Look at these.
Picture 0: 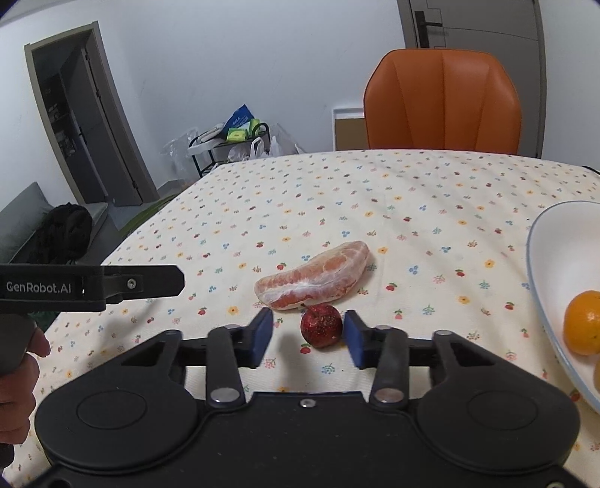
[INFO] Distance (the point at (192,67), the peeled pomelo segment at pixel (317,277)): 227cm
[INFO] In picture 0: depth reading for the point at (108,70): 170cm
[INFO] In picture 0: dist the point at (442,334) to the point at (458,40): 176cm
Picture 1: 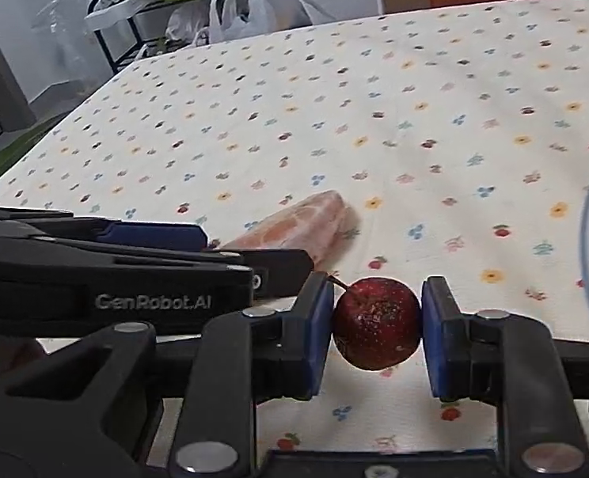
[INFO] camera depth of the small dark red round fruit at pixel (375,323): 12cm
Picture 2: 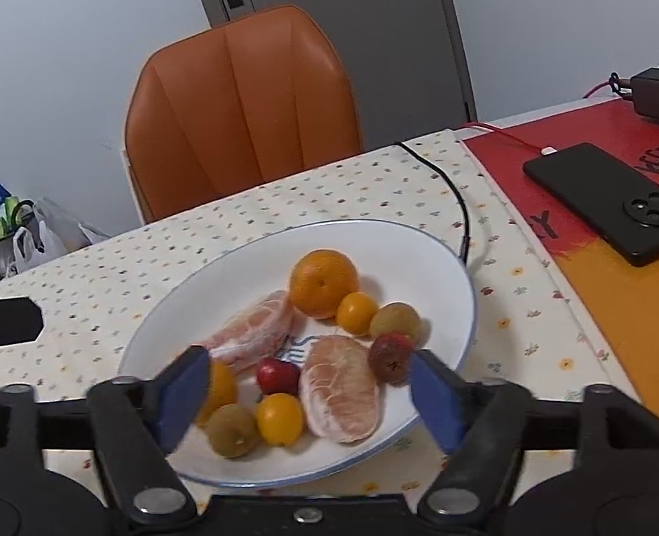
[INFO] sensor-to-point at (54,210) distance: 174cm
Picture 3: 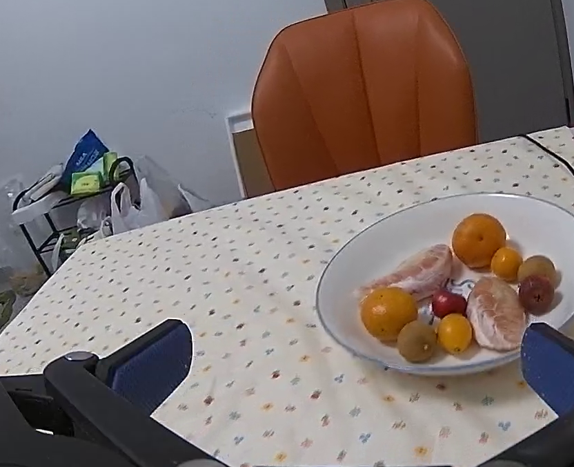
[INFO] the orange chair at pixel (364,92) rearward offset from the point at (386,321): 75cm
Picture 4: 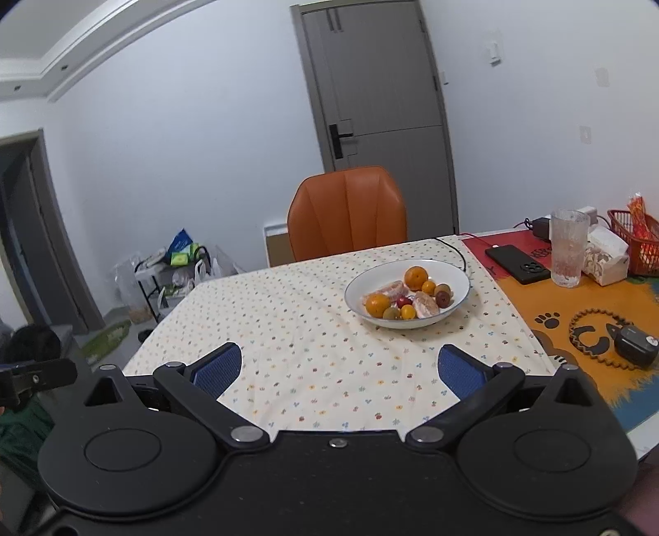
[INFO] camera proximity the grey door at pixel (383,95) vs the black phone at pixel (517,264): The black phone
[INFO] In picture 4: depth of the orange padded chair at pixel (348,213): 126cm
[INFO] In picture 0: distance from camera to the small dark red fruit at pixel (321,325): 16cm
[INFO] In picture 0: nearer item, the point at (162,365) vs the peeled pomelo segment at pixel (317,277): The point at (162,365)
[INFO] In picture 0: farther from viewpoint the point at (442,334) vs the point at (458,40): The point at (458,40)
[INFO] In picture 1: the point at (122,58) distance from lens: 222cm
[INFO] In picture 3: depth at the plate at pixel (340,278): 41cm
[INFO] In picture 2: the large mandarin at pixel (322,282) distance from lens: 30cm
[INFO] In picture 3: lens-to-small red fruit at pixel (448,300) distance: 35cm
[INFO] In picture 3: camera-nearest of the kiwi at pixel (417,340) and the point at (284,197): The kiwi at pixel (417,340)
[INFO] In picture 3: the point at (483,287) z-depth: 34cm
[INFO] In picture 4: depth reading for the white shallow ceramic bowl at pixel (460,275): 50cm
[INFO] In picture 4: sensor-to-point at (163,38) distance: 154cm
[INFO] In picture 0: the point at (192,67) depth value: 171cm
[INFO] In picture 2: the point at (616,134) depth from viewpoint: 42cm
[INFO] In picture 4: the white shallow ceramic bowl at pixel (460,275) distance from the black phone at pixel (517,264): 16cm
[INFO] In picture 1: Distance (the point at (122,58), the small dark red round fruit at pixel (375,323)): 233cm
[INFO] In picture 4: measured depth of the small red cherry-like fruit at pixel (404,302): 48cm
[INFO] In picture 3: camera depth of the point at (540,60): 176cm
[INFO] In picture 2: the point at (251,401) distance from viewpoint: 27cm
